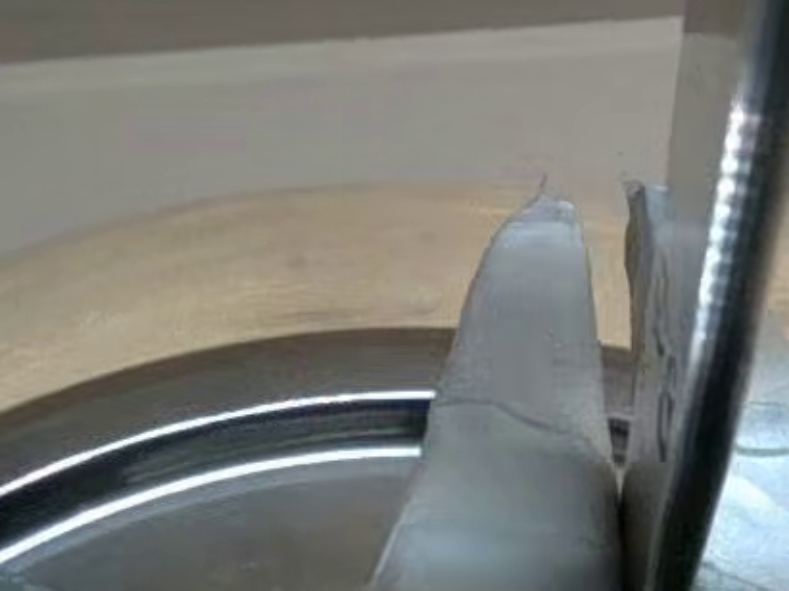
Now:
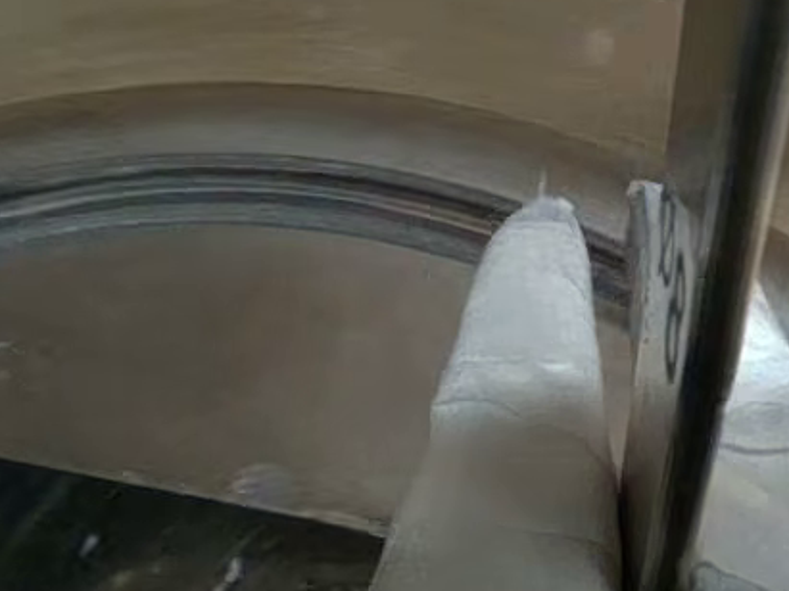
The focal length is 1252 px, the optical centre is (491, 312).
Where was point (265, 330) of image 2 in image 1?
hidden
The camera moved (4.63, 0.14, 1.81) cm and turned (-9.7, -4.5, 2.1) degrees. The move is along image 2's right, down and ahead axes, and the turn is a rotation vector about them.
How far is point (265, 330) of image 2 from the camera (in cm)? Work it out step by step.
In image 1: hidden, so can't triangulate
Depth by eye ~ 15.7 cm
